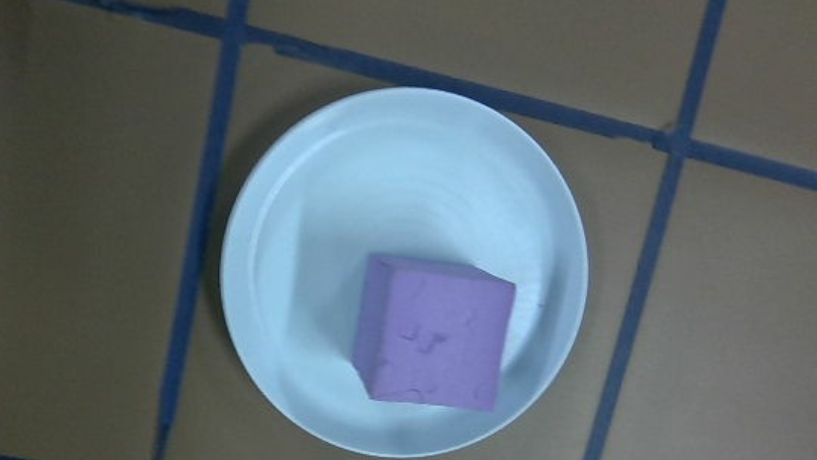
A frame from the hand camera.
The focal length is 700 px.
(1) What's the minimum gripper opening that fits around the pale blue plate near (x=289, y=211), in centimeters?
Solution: 19.2 centimeters, roughly.
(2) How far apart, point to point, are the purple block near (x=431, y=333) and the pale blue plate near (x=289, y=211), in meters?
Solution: About 0.100 meters apart.
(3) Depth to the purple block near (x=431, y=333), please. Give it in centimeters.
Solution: About 31.1 centimeters from the camera.
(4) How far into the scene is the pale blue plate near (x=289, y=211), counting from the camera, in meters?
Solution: It's roughly 0.354 meters from the lens.
